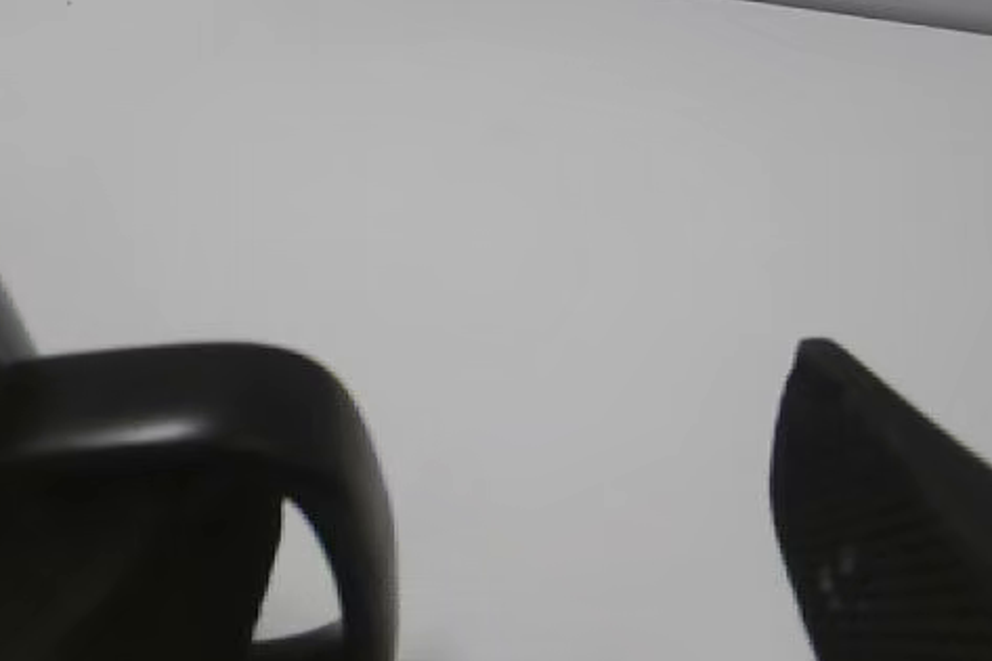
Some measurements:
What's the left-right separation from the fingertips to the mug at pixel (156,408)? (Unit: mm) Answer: Close to 31 millimeters left.
